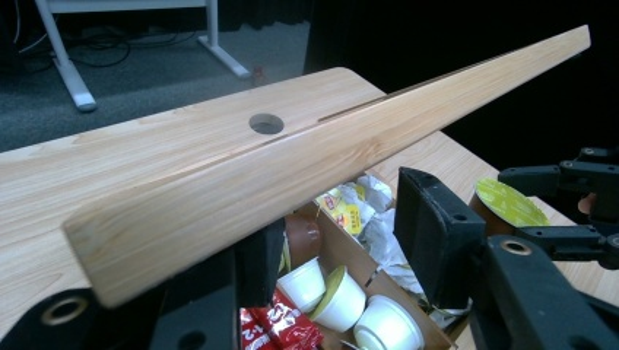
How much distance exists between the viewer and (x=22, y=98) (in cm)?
133.2

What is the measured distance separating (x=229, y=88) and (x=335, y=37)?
2.146ft

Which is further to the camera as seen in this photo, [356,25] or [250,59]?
[250,59]

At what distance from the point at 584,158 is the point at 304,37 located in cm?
230.5

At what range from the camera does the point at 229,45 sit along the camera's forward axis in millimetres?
1999

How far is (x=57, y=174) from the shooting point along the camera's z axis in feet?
1.08

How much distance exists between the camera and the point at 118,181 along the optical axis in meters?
0.34

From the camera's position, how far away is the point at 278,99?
0.50m

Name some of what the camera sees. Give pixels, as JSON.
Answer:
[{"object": "lid", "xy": [292, 168]}]

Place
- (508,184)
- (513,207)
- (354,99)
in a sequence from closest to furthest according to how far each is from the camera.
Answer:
(513,207)
(508,184)
(354,99)

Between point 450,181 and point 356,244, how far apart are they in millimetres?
255

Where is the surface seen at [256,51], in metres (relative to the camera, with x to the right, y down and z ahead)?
(-0.340, -0.785, 2.005)

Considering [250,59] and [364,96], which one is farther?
[250,59]

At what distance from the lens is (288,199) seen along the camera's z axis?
6.8 centimetres

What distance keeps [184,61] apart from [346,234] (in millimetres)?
1804

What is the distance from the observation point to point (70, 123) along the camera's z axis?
128.6 cm

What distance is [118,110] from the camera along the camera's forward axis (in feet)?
4.57

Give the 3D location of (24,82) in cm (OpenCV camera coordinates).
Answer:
(-127.3, -41.5, 140.3)
